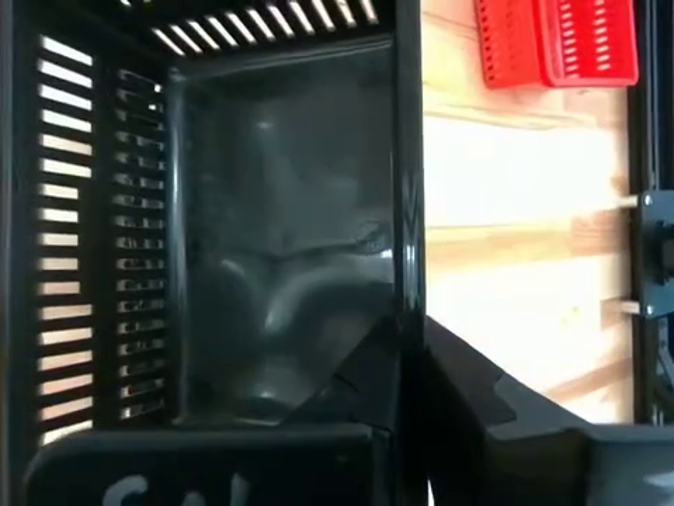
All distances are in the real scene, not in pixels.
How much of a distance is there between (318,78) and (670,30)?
491 mm

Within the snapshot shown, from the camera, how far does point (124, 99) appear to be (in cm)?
16.3

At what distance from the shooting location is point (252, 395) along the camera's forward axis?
0.17m

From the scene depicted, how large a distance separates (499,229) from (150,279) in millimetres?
275

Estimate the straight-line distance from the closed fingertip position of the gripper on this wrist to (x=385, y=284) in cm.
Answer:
5.3

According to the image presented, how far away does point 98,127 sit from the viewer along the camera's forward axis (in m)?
0.15

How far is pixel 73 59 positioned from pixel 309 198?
0.09m

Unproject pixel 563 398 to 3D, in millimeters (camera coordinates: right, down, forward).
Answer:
(209, 134, 404)

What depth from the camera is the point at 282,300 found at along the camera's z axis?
0.17 metres

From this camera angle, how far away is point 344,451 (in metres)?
0.04

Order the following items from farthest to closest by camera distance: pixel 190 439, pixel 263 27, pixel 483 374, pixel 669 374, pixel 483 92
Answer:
1. pixel 669 374
2. pixel 483 92
3. pixel 263 27
4. pixel 483 374
5. pixel 190 439

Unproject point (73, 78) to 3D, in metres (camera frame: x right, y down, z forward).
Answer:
(-0.082, -0.055, 0.146)

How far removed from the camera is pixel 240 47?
0.561 ft

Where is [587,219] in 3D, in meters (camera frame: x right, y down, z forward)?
(0.238, -0.031, 0.418)

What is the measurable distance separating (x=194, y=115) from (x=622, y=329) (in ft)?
1.52

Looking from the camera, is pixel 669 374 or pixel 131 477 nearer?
pixel 131 477

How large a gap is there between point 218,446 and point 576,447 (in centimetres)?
2.9

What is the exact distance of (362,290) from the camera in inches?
6.40

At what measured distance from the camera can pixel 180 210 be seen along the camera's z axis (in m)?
0.18

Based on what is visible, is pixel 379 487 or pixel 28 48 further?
pixel 28 48

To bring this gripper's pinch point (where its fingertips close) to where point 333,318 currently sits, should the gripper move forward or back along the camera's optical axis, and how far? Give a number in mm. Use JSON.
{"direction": "forward", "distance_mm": 56}

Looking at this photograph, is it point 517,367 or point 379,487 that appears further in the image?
point 517,367

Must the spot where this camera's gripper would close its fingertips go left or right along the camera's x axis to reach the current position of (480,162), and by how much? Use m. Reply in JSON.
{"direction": "right", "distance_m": 0.096}

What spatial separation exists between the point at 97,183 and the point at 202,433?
13.9 centimetres

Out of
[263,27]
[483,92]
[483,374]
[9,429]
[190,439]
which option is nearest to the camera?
[190,439]

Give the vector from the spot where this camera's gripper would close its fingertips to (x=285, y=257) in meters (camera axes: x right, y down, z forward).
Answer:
(-0.035, -0.018, 0.061)

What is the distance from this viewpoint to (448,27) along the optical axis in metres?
0.33
